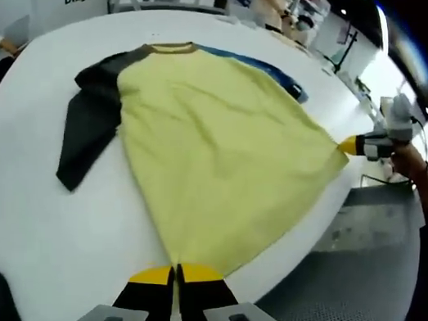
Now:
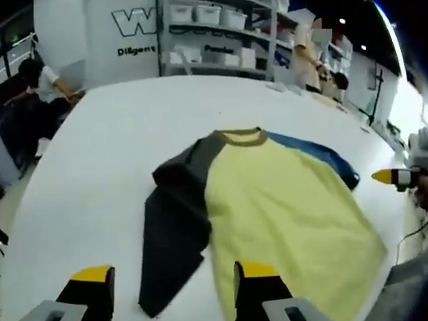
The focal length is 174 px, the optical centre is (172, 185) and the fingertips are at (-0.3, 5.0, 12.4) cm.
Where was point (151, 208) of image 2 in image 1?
[72, 104]
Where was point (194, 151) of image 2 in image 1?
[115, 57]
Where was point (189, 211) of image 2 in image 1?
[104, 99]
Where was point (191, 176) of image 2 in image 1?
[106, 72]
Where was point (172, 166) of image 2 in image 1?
[89, 68]
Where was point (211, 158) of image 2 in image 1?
[133, 61]
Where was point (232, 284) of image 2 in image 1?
[145, 152]
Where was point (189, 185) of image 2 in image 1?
[105, 81]
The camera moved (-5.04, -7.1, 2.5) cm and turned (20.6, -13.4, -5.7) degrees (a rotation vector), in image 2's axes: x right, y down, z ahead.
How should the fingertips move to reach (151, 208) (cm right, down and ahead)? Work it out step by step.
Match in image 1: (72, 104)
Lens distortion: too large to triangulate
Depth: about 21.7 cm
Right of the camera = (x - centre x) * depth / focal length = (151 - 172) * 21.7 / 174 = -2.6 cm
Down from the camera = (y - centre y) * depth / focal length = (208 - 185) * 21.7 / 174 = 2.9 cm
From the fingertips = (right, down, depth) - fingertips = (-2.6, 2.9, 21.7) - (-0.3, 5.0, 12.4) = (-2.3, -2.1, 9.3) cm
Between the fingers? no
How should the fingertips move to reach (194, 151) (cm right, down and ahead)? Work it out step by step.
Match in image 1: (115, 57)
Lens distortion: too large to triangulate
Depth: about 27.5 cm
Right of the camera = (x - centre x) * depth / focal length = (194 - 172) * 27.5 / 174 = 3.5 cm
Down from the camera = (y - centre y) * depth / focal length = (151 - 185) * 27.5 / 174 = -5.4 cm
From the fingertips = (right, down, depth) - fingertips = (3.5, -5.4, 27.5) - (-0.3, 5.0, 12.4) = (3.8, -10.4, 15.1) cm
Between the fingers? no
